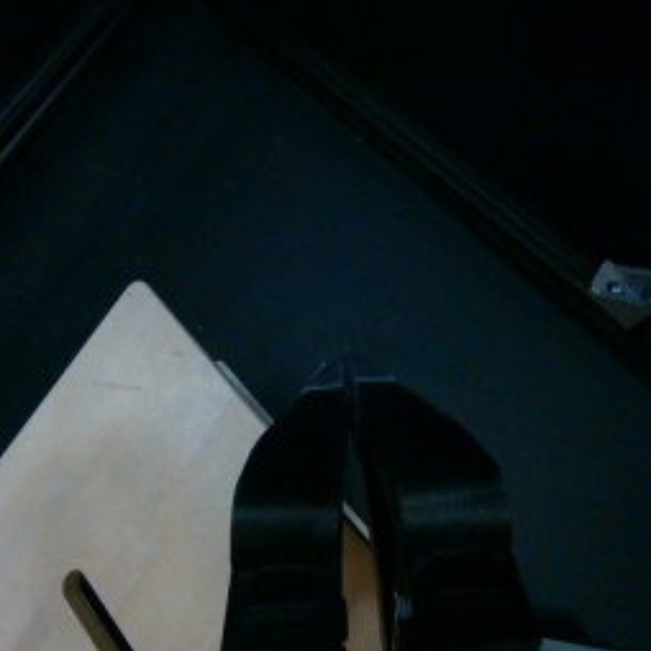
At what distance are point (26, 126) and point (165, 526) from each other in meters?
0.298

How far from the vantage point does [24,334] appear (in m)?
0.274

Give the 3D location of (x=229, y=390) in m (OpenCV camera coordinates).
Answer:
(-0.036, 0.018, 0.149)

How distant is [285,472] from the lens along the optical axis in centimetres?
7.8

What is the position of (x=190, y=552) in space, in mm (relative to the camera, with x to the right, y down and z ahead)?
(-46, 58, 138)

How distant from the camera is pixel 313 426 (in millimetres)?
93

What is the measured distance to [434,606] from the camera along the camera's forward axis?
67 millimetres

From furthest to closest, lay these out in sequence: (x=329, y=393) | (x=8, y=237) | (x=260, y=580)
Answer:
(x=8, y=237) > (x=329, y=393) > (x=260, y=580)

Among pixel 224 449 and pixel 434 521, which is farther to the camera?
pixel 224 449

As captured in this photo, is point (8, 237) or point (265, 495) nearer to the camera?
point (265, 495)

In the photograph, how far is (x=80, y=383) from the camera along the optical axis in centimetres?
15.4

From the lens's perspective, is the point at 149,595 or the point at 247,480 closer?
the point at 247,480

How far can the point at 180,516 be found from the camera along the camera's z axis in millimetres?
141

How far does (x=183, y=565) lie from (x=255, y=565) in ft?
0.265

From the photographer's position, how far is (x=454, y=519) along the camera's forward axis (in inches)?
2.81

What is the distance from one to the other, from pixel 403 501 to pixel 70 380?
0.457 ft

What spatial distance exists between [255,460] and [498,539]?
0.047 m

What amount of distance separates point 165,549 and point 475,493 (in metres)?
0.112

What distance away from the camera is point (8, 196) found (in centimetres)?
30.3

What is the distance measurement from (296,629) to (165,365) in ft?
0.352

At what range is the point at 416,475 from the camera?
2.98 inches

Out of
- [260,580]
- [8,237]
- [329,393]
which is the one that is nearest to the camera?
[260,580]

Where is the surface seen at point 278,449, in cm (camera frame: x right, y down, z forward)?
(-1.0, 2.0, 8.5)
